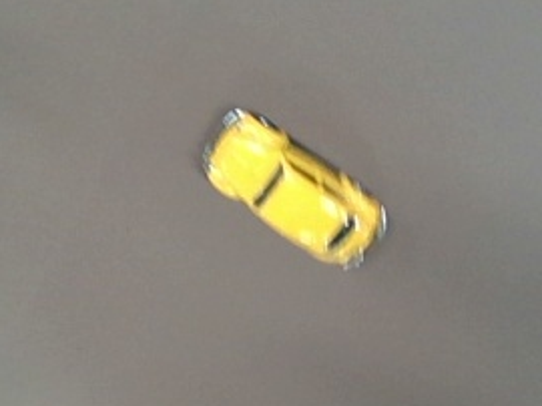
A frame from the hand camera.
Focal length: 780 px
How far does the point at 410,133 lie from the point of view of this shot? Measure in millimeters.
Its depth is about 457 mm.
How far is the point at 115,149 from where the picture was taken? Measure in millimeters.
476 mm.
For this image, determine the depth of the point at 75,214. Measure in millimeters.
The camera is 491 mm from the point at 75,214.
